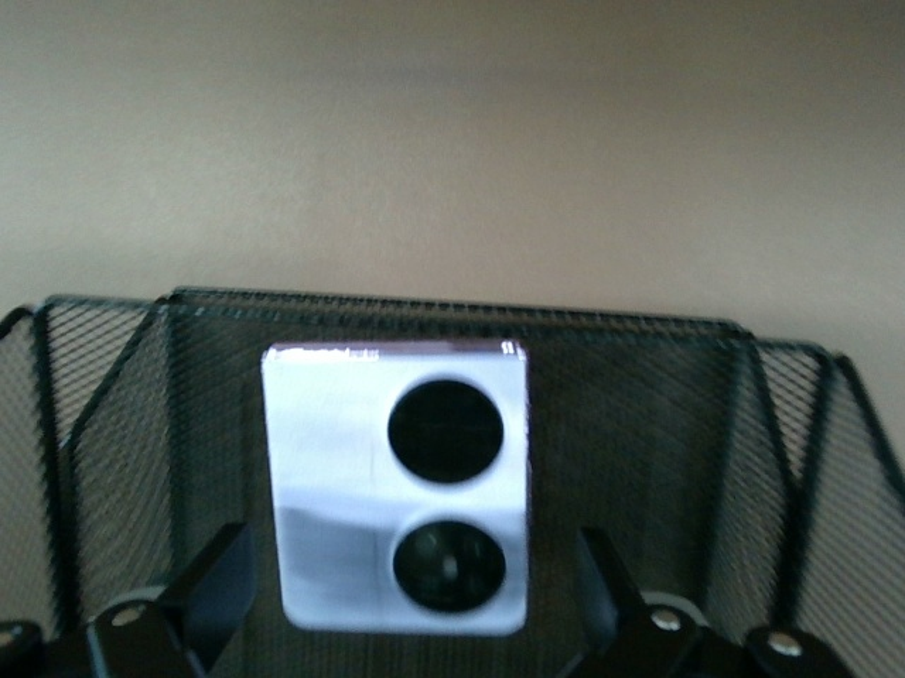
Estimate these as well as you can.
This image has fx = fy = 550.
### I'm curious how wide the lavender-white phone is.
7.3 cm

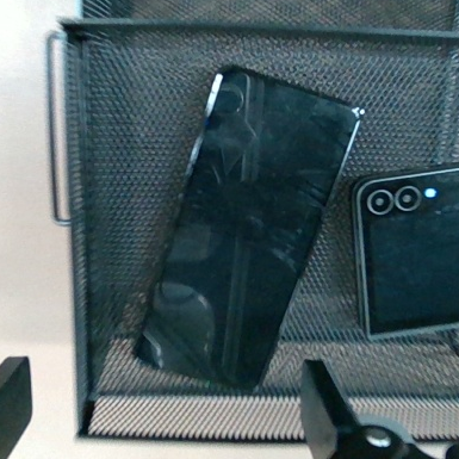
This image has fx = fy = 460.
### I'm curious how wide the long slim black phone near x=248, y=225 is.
6.6 cm

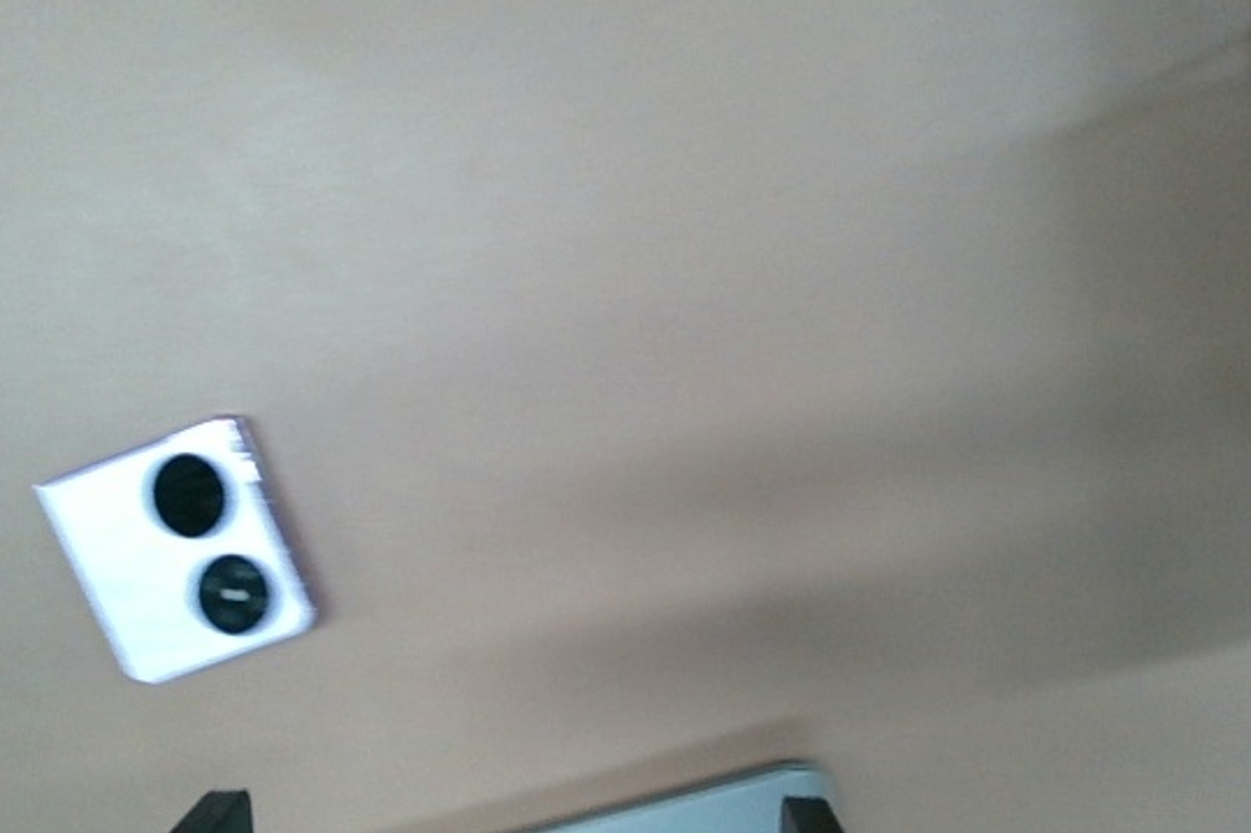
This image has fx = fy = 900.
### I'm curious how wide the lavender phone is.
8.2 cm

